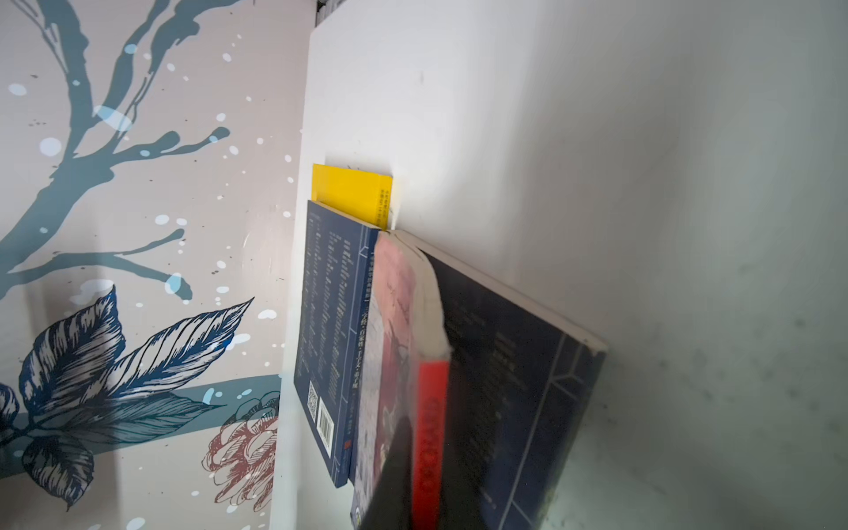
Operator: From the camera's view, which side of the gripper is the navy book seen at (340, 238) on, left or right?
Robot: left
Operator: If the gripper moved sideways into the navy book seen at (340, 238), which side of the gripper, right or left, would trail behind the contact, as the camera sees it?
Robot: right
